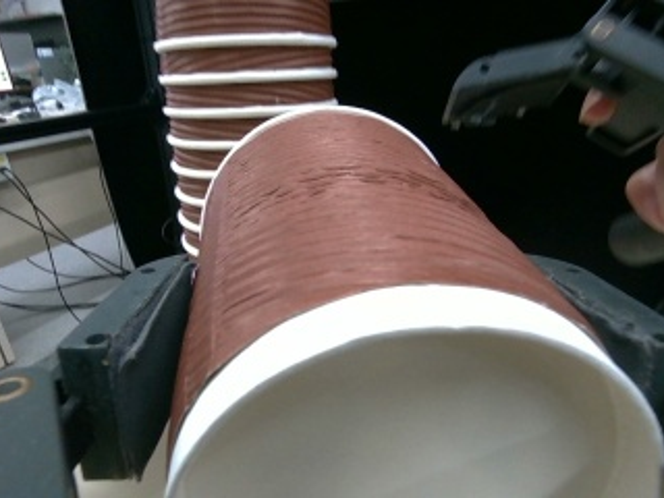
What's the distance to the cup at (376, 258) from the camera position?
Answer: 6.2 centimetres
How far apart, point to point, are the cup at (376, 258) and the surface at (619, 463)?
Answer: 4.6 centimetres
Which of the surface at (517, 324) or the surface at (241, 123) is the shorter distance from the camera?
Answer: The surface at (517, 324)
